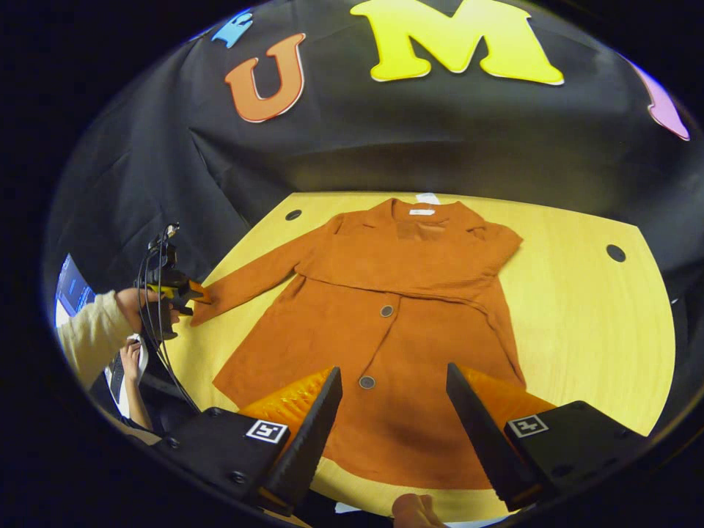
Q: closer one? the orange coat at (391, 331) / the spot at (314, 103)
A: the orange coat at (391, 331)
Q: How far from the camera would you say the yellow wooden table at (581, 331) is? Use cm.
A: 20.6 centimeters
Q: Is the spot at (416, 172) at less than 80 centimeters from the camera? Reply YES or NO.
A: YES
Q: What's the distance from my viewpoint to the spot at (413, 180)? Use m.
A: 0.563 meters
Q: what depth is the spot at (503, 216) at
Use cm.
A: 44.7 centimeters
